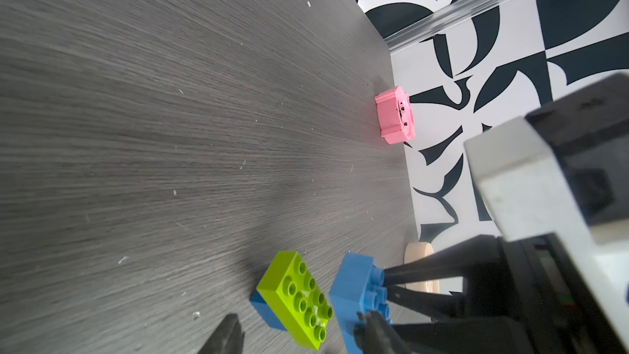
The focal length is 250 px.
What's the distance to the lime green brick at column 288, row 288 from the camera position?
From where the picture was taken, the lime green brick at column 288, row 288 is about 148 mm away.
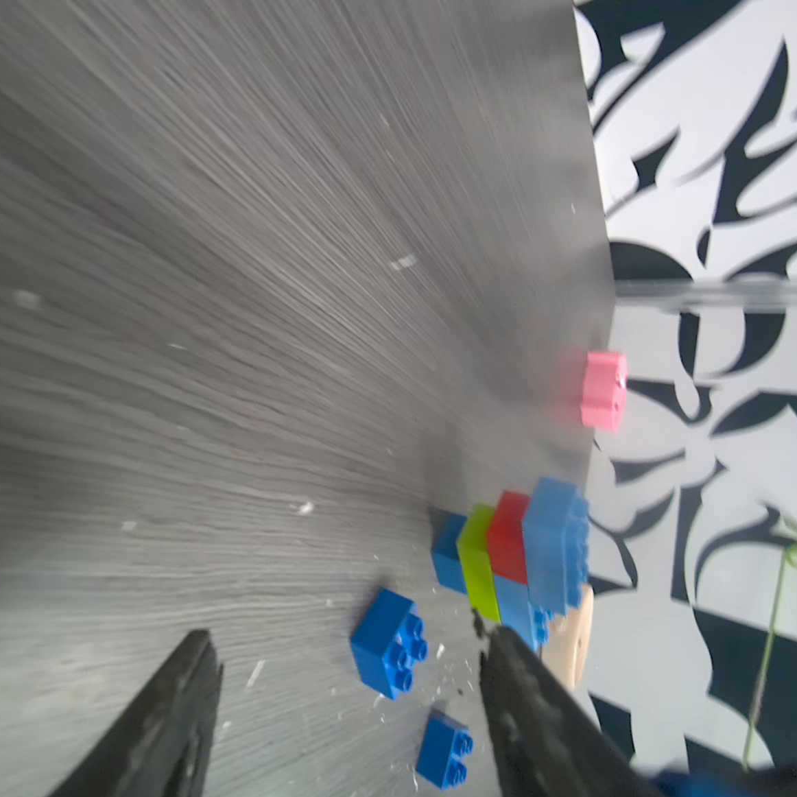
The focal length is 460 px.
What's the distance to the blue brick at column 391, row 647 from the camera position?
From where the picture was taken, the blue brick at column 391, row 647 is about 211 mm away.
